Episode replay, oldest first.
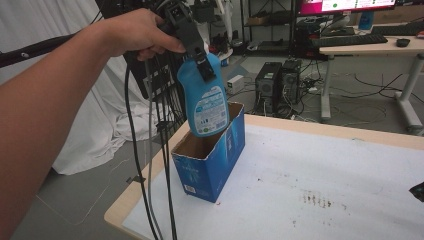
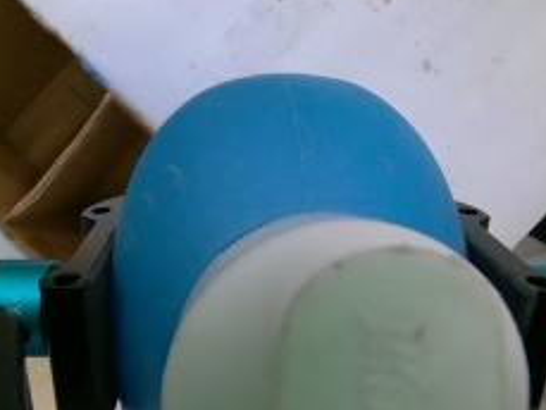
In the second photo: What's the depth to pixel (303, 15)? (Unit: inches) 17.6
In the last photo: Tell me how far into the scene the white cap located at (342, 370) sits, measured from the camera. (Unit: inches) 2.2
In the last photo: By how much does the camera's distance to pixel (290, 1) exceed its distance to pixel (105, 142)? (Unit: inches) 4.7
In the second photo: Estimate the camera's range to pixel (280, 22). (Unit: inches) 17.5
